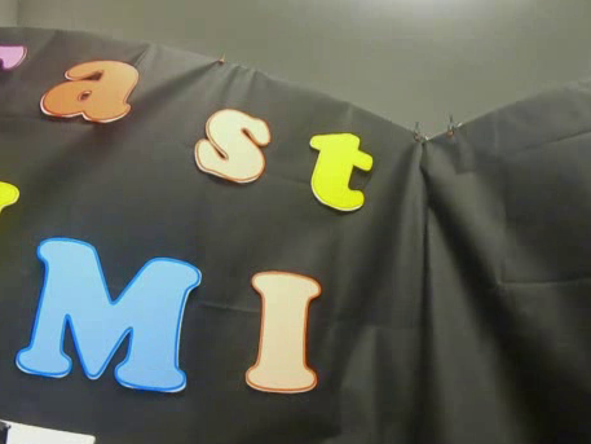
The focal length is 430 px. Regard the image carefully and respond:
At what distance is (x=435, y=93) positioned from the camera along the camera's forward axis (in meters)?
1.741

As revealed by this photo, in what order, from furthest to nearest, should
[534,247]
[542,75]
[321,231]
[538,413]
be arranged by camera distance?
[542,75] → [321,231] → [534,247] → [538,413]

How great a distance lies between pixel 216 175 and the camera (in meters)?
1.002

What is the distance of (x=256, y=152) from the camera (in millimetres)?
1083

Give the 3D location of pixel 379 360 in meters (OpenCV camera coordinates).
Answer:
(0.201, 0.374, 0.930)

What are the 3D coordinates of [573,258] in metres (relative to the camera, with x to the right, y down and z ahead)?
(0.573, 0.053, 0.728)

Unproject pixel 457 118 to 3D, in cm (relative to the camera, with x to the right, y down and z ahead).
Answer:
(54.8, -44.7, 138.0)

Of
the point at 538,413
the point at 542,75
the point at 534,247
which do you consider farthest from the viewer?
the point at 542,75

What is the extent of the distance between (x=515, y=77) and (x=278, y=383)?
1884mm

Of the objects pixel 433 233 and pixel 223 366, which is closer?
pixel 223 366

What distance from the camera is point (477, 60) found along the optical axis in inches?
68.92

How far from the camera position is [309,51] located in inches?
63.45

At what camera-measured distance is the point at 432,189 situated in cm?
119.3

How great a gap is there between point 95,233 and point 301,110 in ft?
2.327

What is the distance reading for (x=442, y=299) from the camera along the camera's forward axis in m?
0.961

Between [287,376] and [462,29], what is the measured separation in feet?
6.022

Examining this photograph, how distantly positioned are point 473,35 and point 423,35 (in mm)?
242

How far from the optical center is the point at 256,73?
3.976 feet

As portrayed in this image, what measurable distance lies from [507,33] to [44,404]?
227.1 centimetres

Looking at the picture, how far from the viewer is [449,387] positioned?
0.818m

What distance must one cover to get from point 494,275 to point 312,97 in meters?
0.808

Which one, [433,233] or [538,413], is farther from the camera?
[433,233]

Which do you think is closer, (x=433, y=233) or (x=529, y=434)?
(x=529, y=434)
